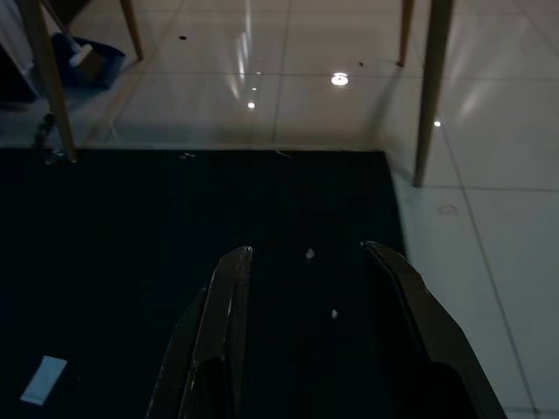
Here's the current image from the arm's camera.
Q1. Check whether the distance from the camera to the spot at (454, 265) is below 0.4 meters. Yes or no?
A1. no

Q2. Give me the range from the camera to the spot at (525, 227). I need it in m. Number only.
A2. 0.923

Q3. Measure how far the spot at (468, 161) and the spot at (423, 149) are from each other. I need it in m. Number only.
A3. 0.242

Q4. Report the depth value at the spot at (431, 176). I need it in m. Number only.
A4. 1.032

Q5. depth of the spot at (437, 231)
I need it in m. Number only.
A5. 0.919

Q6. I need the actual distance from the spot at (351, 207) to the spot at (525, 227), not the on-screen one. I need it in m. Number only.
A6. 0.446

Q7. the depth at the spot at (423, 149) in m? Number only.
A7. 0.921

